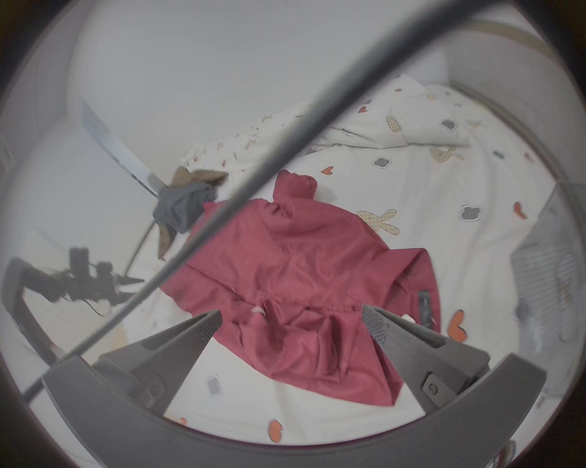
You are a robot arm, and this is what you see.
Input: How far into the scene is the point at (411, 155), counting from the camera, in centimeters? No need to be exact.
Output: About 30 cm from the camera.
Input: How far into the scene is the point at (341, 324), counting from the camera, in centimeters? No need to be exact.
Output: About 17 cm from the camera.
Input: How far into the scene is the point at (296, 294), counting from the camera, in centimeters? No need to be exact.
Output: About 24 cm from the camera.
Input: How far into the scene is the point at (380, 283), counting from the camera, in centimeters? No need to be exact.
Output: About 18 cm from the camera.
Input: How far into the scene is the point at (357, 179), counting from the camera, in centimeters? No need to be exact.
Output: About 33 cm from the camera.
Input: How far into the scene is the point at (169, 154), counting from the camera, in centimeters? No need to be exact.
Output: About 130 cm from the camera.
